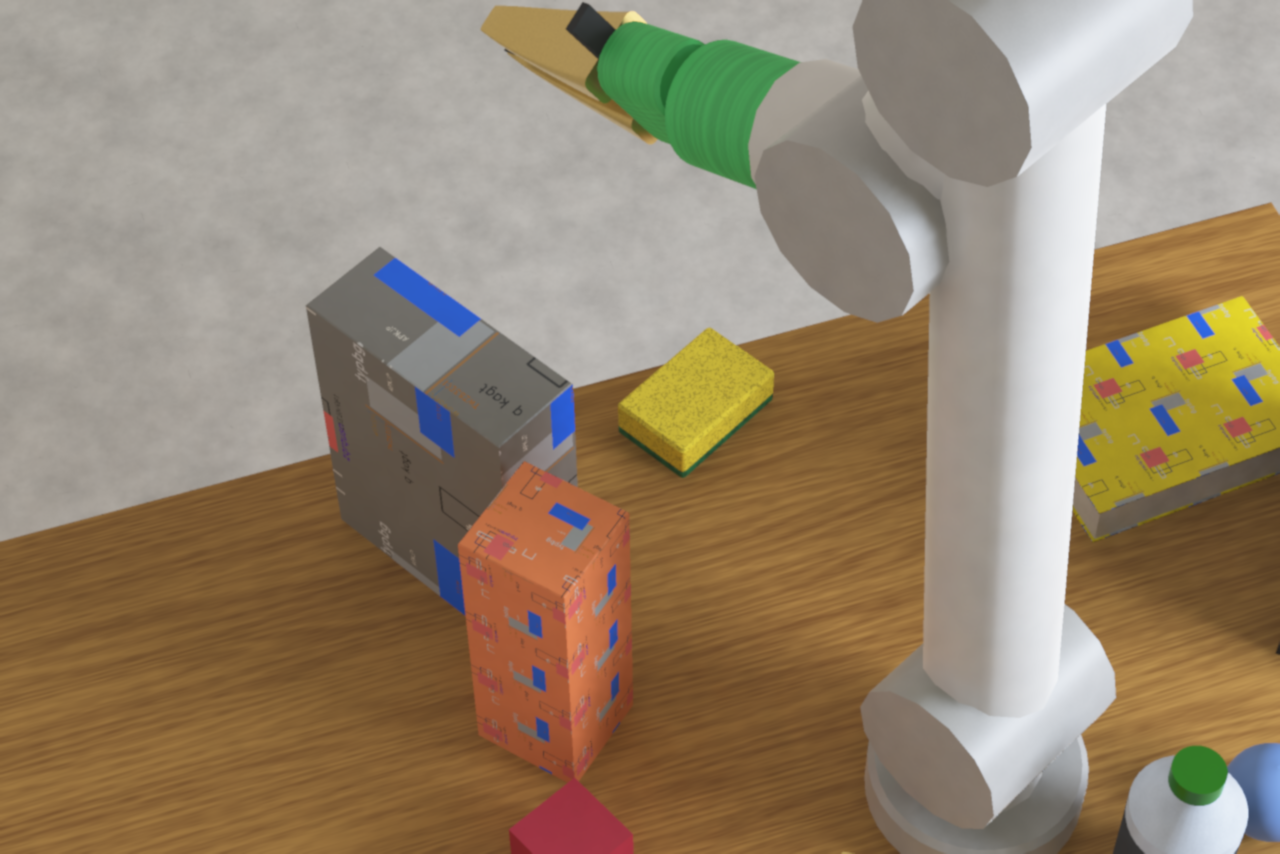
What is the true 3D distance from the box at [428, 414] to the sponge at [695, 402] (metres)? Answer in a sentence. The segment joining the box at [428, 414] and the sponge at [695, 402] has a length of 0.26 m.
What's the camera depth reading for the sponge at [695, 402] (metres)? Answer in a sentence. Looking through the camera, the sponge at [695, 402] is about 1.73 m away.
Between pixel [904, 501] and the bottle at [1184, 807], which is further from where the shot was taken? Answer in a sentence. Between the bottle at [1184, 807] and pixel [904, 501], the greater distance from the camera belongs to pixel [904, 501].
So how far is pixel [904, 501] from the bottle at [1184, 807] (metres)? Answer in a sentence. distance from pixel [904, 501] to the bottle at [1184, 807] is roughly 0.33 m
ok so pixel [419, 800] and pixel [334, 221], which one is further away from the camera in this shot
Answer in a sentence. Of pixel [419, 800] and pixel [334, 221], the one with the larger depth is pixel [334, 221].
Quick one: pixel [448, 337] or pixel [316, 450], which is farther out from the camera? Answer in a sentence. Of pixel [316, 450] and pixel [448, 337], the more distant from the viewpoint is pixel [316, 450].
From pixel [334, 221], how far is pixel [316, 450] (metres)? Answer in a sentence. Pixel [334, 221] and pixel [316, 450] are 0.31 m apart.
